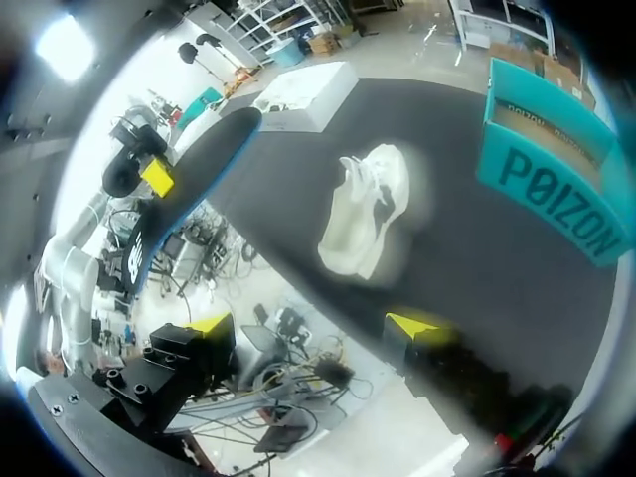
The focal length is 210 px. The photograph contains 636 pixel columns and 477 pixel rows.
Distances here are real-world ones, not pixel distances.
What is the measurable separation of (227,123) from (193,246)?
6.394ft

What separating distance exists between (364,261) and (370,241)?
1.83 inches

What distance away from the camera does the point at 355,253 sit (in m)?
0.335

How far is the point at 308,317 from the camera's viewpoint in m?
1.122

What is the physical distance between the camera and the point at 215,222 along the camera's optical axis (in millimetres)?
2002

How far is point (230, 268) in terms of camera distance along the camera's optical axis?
1.779 meters

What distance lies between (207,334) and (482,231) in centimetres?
41.8

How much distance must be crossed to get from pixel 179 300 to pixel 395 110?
9.045ft

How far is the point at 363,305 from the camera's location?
37.2 cm

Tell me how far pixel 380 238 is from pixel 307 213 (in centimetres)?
20.0

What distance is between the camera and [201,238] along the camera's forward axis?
2014mm

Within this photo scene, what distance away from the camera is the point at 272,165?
647 mm

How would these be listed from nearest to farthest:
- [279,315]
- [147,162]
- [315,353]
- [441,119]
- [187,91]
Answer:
[147,162] < [441,119] < [315,353] < [279,315] < [187,91]

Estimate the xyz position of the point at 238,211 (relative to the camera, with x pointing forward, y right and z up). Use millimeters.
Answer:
(668, -240, 100)

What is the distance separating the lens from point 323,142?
0.557 metres

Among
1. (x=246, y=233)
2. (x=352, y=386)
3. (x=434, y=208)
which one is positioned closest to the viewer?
(x=434, y=208)

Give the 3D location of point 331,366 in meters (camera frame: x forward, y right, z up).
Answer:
(0.951, 0.107, -0.651)

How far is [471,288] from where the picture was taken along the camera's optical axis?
0.899ft

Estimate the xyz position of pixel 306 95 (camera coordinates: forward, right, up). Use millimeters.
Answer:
(529, -13, 442)

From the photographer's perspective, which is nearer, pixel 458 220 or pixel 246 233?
pixel 458 220

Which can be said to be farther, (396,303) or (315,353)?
(315,353)

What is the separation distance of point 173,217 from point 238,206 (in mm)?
542

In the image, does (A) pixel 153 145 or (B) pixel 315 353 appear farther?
(B) pixel 315 353
